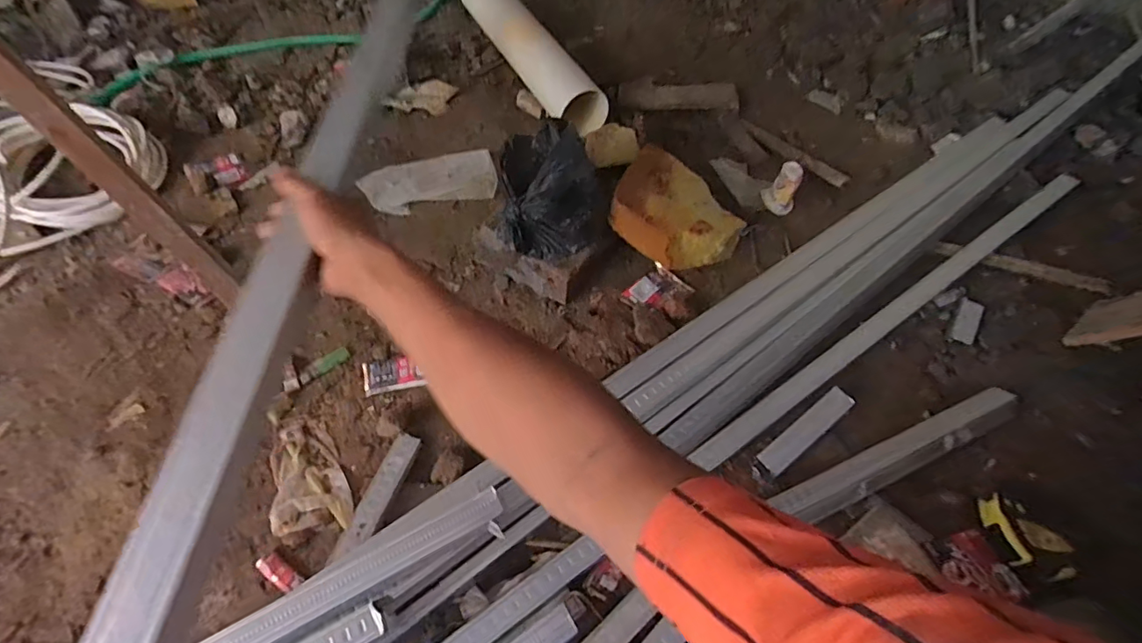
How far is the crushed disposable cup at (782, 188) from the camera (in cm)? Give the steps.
Endpoints: (802, 166), (767, 210)
True span ~ 11.2 cm
Span in pixels = sqrt((802 - 767)**2 + (210 - 166)**2) = 56 px
Focal length ~ 530 px
Depth = focal length * true span / span in pixels = 530 * 11.2 / 56 = 106.0 cm
